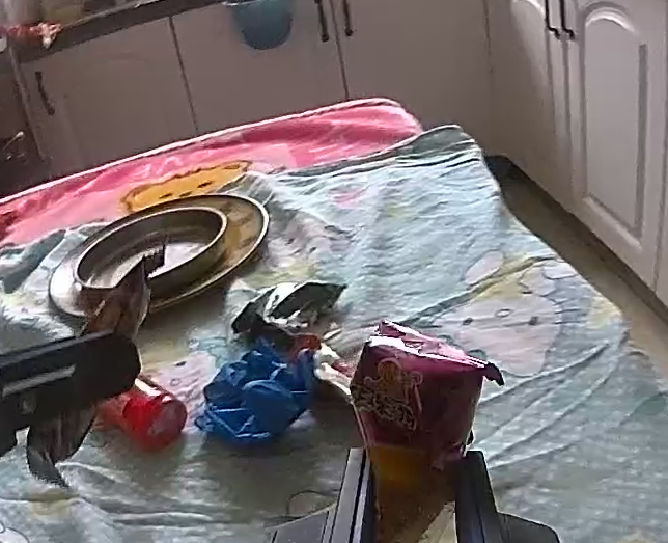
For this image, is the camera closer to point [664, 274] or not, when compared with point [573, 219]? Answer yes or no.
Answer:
Yes.
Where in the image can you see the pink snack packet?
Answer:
[409, 407]
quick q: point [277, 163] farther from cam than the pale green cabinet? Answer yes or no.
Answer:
This image doesn't seem to have a pale green cabinet in it.
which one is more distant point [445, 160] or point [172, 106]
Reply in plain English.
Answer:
Point [172, 106] is the farther one.
